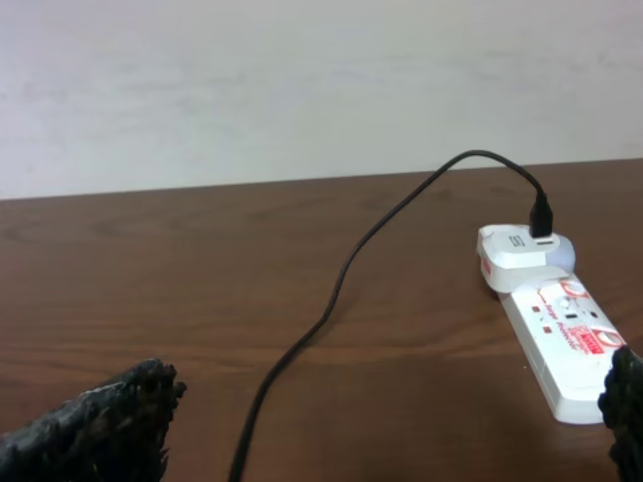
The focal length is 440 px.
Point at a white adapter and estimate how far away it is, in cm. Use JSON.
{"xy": [568, 336], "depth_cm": 29.4}
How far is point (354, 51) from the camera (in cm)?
54.2
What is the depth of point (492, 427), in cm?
26.8
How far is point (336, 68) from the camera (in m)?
0.551
